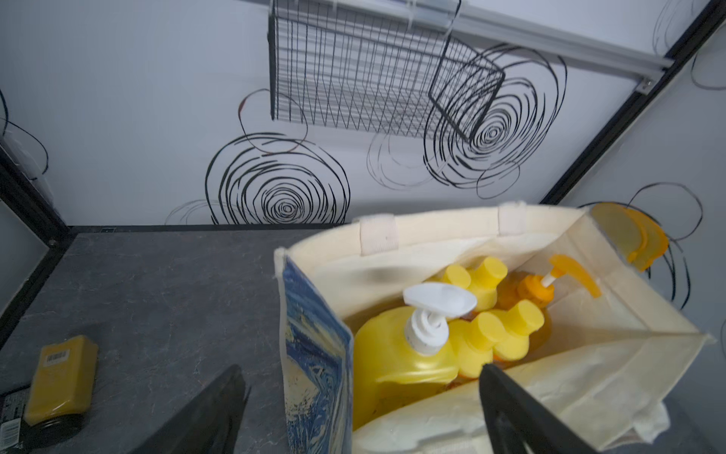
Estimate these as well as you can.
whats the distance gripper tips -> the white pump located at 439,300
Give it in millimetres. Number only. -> 110
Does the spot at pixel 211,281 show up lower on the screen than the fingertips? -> no
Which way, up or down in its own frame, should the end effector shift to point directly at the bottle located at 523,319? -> down
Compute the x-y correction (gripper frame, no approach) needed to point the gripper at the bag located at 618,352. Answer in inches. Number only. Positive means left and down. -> -9.4, 4.4
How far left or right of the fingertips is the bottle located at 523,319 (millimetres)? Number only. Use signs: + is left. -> -162
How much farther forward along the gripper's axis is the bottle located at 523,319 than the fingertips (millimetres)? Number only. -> 126
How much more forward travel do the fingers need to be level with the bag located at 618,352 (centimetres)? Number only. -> 9.9
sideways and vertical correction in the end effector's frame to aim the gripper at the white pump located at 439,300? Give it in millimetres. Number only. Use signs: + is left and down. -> -59, 41
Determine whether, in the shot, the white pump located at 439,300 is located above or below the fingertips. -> above
